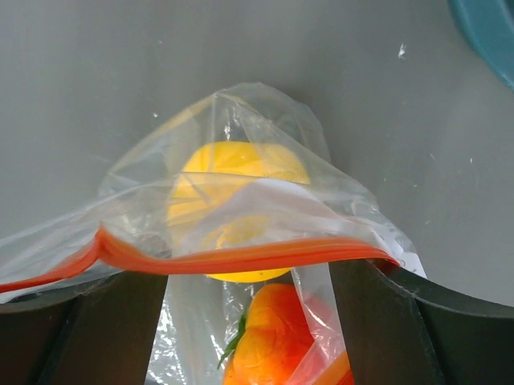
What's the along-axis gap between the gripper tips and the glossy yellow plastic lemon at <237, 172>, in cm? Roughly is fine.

4 cm in the pointing direction.

